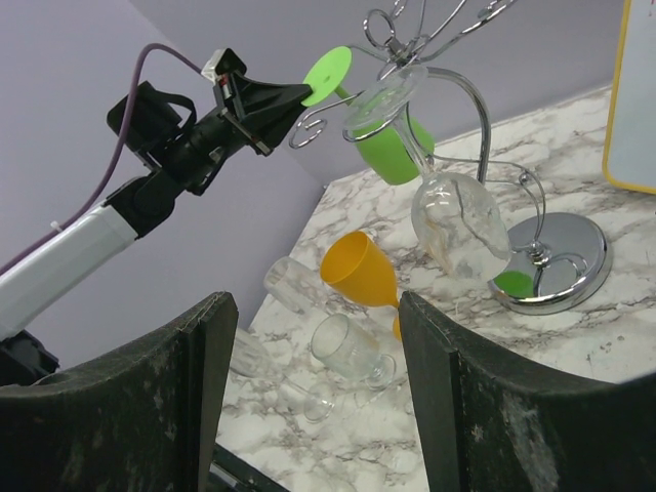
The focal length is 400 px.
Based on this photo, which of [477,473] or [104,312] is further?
[104,312]

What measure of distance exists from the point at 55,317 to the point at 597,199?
2.969ft

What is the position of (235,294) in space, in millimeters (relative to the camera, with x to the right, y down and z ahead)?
(-233, 111, 976)

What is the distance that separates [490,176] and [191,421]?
684 mm

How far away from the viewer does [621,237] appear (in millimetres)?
461

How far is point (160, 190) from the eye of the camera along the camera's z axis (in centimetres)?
45.7

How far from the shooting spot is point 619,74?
450 mm

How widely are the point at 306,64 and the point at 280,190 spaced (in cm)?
34.8

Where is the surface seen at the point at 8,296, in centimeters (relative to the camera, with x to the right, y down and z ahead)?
(-34.1, 5.1, 42.0)

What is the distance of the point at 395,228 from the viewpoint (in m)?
0.787

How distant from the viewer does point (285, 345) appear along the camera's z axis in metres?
0.794

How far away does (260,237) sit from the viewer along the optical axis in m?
1.043

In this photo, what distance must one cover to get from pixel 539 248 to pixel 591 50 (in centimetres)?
37.1

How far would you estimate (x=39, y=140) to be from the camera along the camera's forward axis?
750 mm

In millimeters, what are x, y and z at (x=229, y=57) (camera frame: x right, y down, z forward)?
(-130, -244, 510)

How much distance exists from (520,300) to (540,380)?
18.05 inches

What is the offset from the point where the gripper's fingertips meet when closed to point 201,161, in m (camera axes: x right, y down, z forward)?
(-0.143, -0.120, 0.310)

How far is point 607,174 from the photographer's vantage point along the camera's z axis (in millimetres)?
489

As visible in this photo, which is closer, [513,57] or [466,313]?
[466,313]

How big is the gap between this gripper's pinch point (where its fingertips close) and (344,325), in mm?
380

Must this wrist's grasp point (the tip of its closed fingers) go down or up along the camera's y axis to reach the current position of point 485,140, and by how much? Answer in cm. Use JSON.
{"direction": "up", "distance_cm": 13.0}

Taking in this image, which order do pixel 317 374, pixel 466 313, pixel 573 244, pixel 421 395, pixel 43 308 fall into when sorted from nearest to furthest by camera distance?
pixel 421 395
pixel 43 308
pixel 573 244
pixel 466 313
pixel 317 374

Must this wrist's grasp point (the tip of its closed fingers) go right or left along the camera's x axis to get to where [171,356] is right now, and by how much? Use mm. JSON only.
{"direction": "left", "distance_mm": 31}

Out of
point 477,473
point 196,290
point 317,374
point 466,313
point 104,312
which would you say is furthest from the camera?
point 196,290

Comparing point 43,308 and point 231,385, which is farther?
point 231,385

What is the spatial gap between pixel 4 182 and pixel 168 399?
840 millimetres

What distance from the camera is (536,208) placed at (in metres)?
0.574
